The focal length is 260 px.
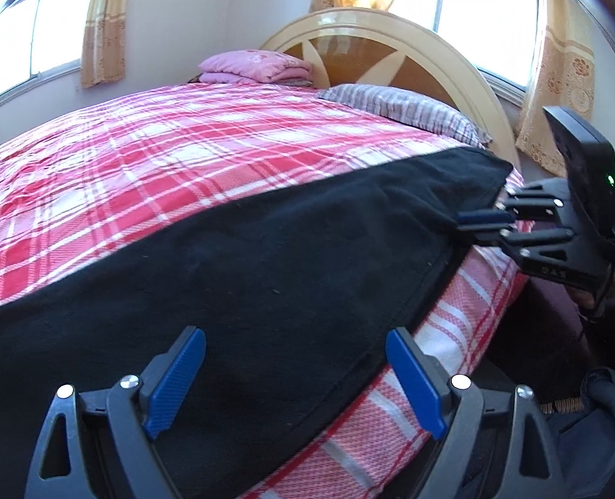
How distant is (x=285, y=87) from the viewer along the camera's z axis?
0.905m

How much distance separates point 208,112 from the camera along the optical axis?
441mm

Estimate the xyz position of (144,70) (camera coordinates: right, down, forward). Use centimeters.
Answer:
(-118.4, -137.0, 125.4)

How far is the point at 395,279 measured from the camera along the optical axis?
15.2cm

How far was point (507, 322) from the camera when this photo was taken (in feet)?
0.583

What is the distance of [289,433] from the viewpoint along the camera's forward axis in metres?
0.085

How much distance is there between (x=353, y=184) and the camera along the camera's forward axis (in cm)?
21.9

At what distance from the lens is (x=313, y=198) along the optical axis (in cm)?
19.9

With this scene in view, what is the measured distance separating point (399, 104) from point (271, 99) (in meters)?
0.390

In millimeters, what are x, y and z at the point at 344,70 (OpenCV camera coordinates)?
(194, -874, 1015)

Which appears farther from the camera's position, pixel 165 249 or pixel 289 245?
pixel 289 245

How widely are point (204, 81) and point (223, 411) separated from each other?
1.491 meters

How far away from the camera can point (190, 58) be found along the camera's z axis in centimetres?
146.0

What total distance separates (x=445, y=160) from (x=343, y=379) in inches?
12.23

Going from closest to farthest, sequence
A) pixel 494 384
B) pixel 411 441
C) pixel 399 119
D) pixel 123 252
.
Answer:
pixel 411 441 < pixel 123 252 < pixel 494 384 < pixel 399 119

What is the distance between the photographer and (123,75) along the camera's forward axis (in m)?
1.125

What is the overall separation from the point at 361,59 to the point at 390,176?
1.084 m

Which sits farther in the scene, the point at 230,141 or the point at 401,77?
the point at 401,77

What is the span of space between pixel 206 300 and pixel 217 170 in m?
0.151

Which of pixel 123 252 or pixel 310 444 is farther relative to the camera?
pixel 123 252

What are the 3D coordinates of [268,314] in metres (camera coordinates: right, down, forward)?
(-0.020, 0.032, 0.124)

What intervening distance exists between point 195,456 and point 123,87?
7.073 feet

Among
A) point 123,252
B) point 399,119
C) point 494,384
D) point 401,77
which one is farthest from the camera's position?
point 401,77
